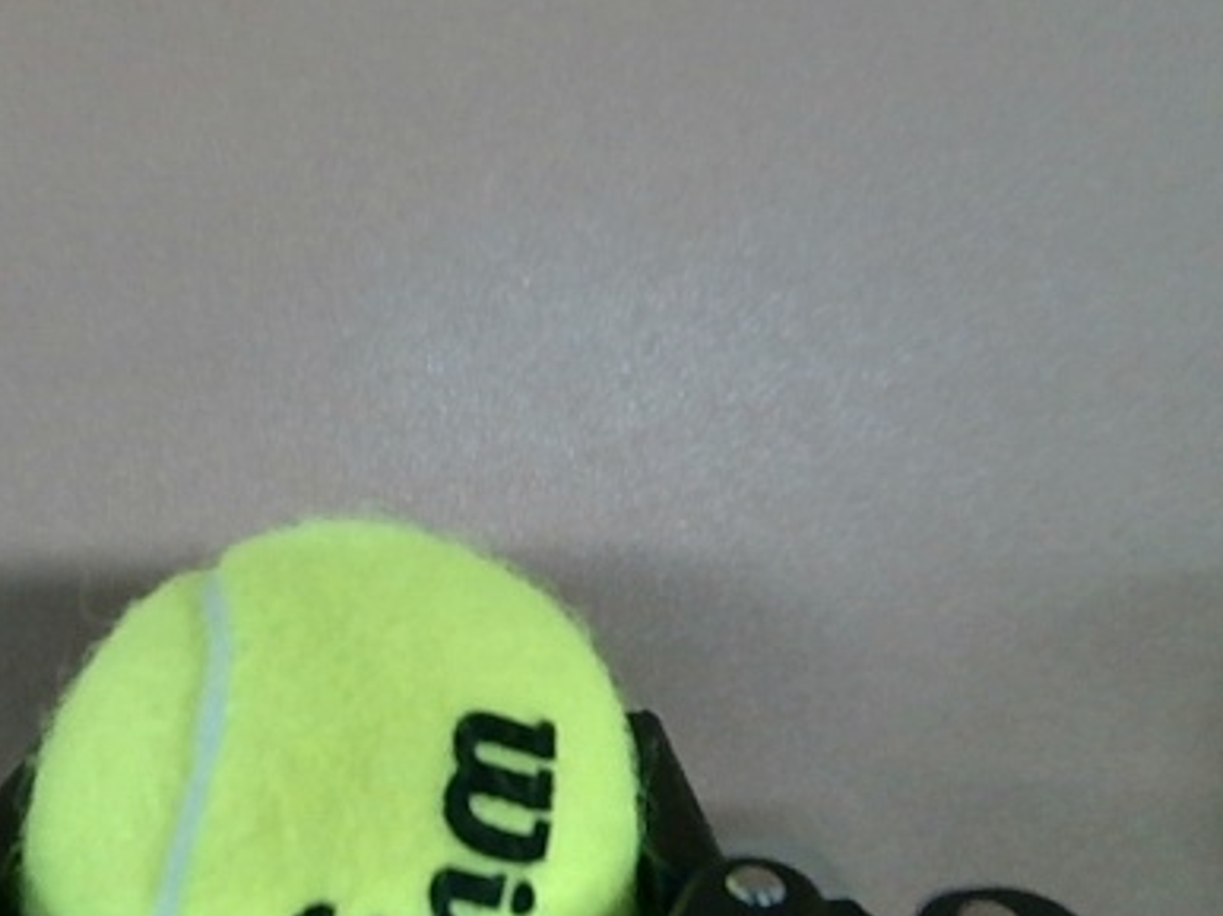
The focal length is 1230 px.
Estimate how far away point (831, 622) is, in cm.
17.3
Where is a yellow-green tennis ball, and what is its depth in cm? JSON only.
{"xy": [337, 819], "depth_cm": 10.4}
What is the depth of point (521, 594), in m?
0.126
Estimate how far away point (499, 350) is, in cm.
17.8
